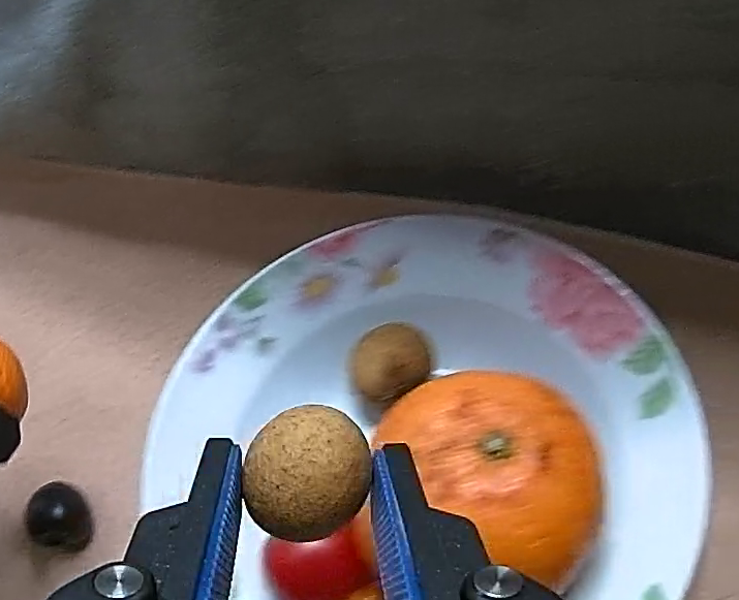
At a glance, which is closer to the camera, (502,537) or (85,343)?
(502,537)

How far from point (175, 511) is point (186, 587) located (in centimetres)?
1.9

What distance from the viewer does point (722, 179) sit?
17.7cm

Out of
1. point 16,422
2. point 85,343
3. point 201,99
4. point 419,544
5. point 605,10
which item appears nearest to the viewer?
point 419,544

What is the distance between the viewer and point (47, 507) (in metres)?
0.204

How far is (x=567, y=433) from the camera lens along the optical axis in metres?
0.158

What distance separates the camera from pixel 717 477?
0.188 metres

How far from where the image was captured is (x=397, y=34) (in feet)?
0.542

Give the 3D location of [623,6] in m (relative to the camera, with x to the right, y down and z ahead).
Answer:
(0.065, -0.072, 0.137)

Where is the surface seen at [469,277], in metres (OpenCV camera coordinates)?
(0.034, -0.008, 0.215)

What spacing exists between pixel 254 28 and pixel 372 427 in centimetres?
13.5

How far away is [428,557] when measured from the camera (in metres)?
0.088

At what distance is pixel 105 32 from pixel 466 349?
0.160 m

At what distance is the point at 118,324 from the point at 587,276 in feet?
0.607

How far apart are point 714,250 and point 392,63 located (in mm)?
133

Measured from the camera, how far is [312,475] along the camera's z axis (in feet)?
0.357

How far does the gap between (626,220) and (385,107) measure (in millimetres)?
93

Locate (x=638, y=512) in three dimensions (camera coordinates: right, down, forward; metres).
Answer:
(0.083, 0.063, 0.173)

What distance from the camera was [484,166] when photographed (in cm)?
20.8

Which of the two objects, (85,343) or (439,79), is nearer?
(439,79)

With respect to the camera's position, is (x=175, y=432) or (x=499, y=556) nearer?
(x=499, y=556)

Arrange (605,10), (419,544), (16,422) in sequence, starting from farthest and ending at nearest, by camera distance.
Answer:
(16,422) → (605,10) → (419,544)

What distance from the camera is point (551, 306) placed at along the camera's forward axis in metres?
0.205
